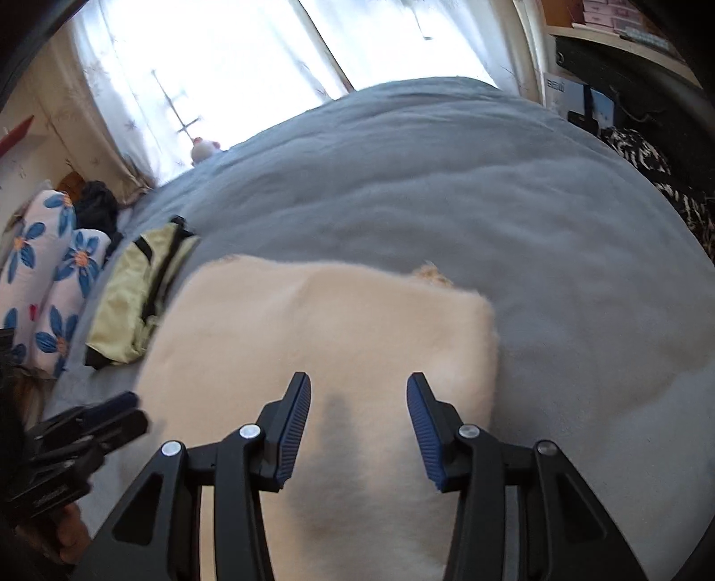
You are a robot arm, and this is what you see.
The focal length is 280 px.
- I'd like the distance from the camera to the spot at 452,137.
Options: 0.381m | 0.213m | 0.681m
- 0.381m
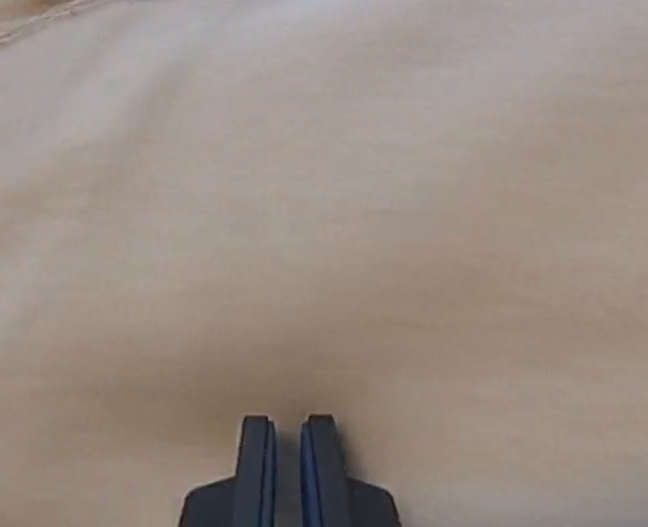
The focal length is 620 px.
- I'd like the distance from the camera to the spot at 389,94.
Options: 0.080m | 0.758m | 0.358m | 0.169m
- 0.169m
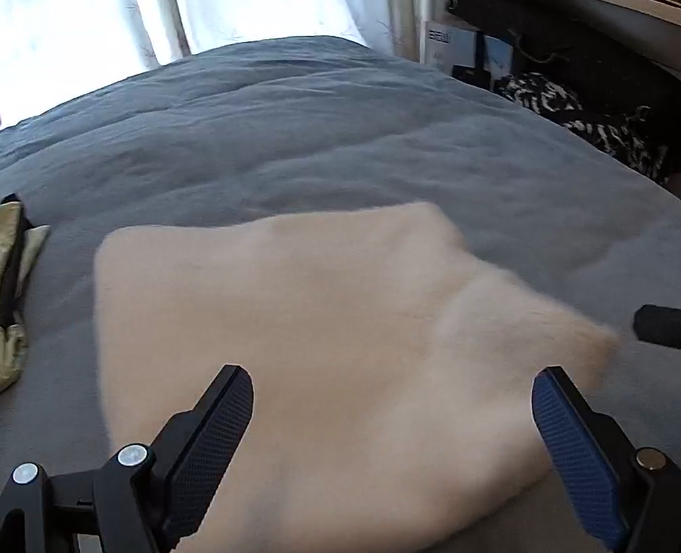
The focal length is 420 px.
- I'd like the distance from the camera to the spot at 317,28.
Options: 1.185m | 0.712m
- 1.185m
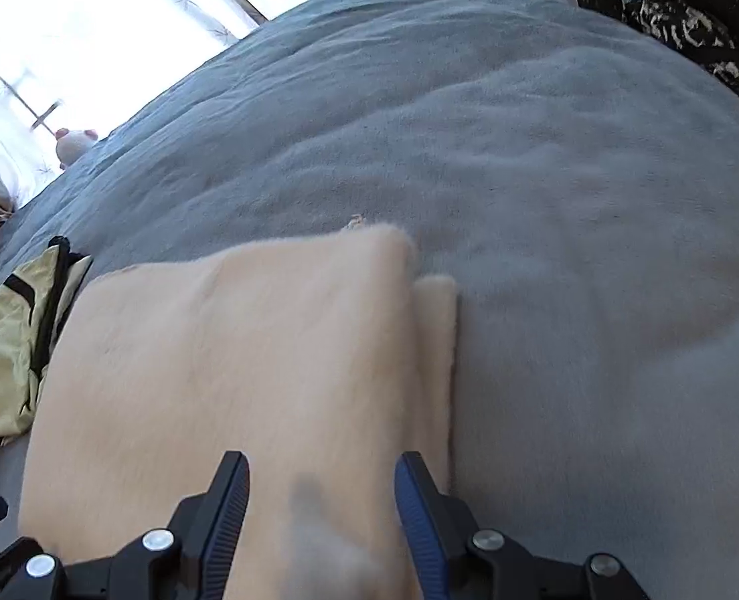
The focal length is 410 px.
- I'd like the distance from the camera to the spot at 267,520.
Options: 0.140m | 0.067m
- 0.140m
